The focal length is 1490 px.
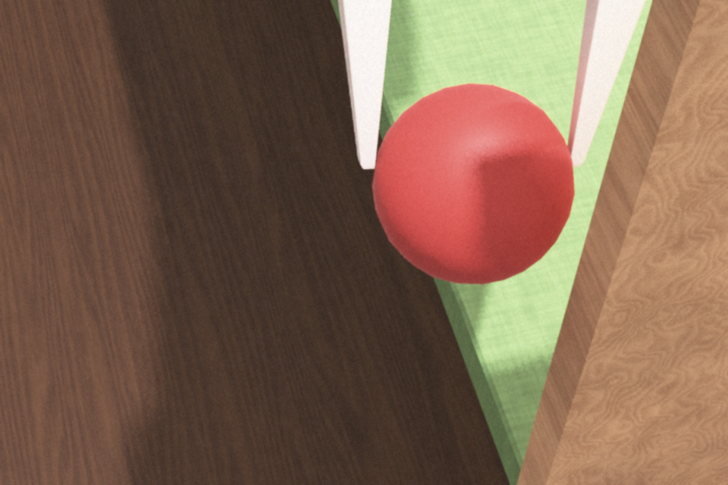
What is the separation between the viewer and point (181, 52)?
196.6 cm

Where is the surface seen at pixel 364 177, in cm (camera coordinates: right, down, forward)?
(0.0, -8.1, 186.1)

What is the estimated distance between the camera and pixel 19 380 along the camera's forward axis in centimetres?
168.4

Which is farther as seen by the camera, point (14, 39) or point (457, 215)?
point (14, 39)

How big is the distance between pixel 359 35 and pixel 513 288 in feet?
0.829

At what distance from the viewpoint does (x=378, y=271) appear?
1783 millimetres

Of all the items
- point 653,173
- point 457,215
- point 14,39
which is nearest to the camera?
point 653,173

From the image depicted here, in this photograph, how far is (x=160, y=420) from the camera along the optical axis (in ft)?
5.453

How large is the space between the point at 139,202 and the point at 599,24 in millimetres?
1378

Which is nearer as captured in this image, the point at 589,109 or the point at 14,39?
the point at 589,109

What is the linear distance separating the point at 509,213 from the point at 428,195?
2.7 centimetres

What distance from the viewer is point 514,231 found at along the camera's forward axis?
494 mm

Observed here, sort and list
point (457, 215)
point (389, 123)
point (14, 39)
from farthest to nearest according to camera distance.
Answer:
point (14, 39)
point (389, 123)
point (457, 215)

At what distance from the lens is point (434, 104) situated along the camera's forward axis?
0.502m

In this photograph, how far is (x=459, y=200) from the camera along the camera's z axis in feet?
1.600

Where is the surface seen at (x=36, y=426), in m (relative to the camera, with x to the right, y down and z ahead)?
(-0.364, 0.205, 1.653)

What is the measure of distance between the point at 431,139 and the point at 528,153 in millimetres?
32

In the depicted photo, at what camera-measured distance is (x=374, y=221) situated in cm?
182.4

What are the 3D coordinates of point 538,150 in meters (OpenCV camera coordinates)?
(0.058, -0.031, 0.493)

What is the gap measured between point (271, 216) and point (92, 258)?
0.729 feet

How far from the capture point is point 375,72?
1.617 ft

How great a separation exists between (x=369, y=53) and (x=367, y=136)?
0.031 m

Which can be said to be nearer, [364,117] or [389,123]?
[364,117]
